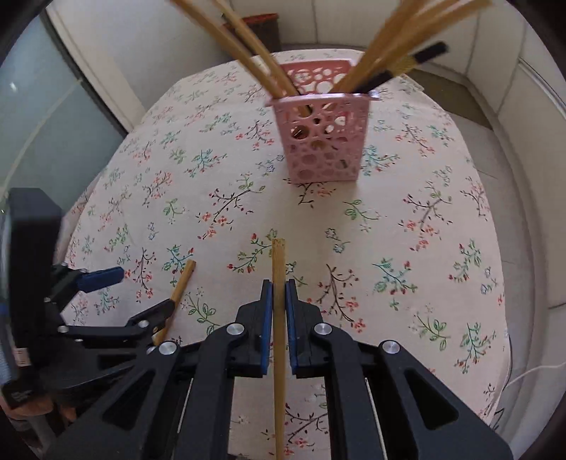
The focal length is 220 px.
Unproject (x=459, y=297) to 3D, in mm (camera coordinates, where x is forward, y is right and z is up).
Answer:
(140, 163, -58)

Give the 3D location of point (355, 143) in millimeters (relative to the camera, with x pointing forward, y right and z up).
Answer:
(160, 62, 74)

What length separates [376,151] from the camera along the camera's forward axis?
0.217m

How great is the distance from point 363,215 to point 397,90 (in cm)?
26.6

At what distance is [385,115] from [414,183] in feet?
0.395

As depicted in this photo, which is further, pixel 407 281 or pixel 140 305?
pixel 140 305

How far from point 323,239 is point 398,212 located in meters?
0.079

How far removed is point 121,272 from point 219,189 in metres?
0.142

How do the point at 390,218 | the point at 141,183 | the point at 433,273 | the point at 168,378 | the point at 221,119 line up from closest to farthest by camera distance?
the point at 168,378, the point at 433,273, the point at 390,218, the point at 141,183, the point at 221,119

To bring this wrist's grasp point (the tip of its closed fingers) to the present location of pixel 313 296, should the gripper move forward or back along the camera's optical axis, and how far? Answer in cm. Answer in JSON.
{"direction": "forward", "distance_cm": 4.0}

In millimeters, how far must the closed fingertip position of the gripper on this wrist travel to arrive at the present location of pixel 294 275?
51

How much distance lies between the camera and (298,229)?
196 mm

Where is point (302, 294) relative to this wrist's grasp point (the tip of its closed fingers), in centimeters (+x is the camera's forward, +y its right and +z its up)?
(4.2, 1.8, -1.3)

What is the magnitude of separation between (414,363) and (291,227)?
0.511 feet

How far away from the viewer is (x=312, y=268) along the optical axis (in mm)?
179

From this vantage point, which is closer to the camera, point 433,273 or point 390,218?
point 433,273

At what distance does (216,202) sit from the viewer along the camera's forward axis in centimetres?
22.4

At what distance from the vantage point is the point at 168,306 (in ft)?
0.539

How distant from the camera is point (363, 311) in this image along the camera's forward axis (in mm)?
157

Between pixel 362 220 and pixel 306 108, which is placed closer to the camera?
pixel 306 108

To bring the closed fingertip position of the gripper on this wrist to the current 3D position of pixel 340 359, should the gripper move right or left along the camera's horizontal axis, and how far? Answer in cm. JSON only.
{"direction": "right", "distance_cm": 1.9}

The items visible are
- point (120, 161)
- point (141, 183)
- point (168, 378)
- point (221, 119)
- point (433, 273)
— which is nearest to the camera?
point (168, 378)

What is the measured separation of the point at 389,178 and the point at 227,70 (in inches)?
16.15

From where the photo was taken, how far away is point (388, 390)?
49mm

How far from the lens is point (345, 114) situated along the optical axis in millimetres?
133

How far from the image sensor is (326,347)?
0.070m

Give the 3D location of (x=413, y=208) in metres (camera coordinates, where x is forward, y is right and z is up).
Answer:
(0.183, 0.130, 0.024)
